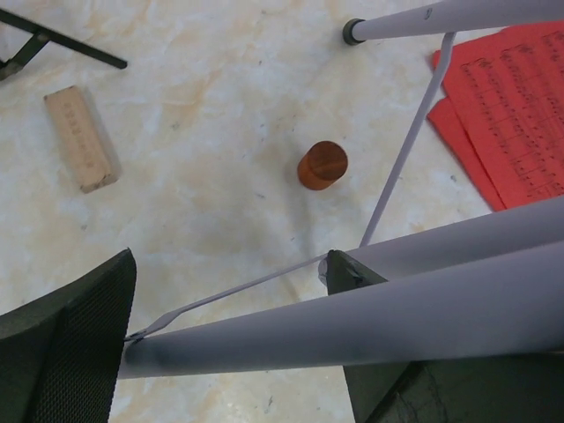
For a person standing where the camera is and facing the same way, which hand, left or right, is nearer to the red page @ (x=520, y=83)?
right
One statement says the red page is right of the image centre; another says it is left. Which should be rejected, the first or the second?
the second
If this image loads line by line from the top down, which of the small brown cylinder @ (x=322, y=166) or the red page appears on screen first?
the red page
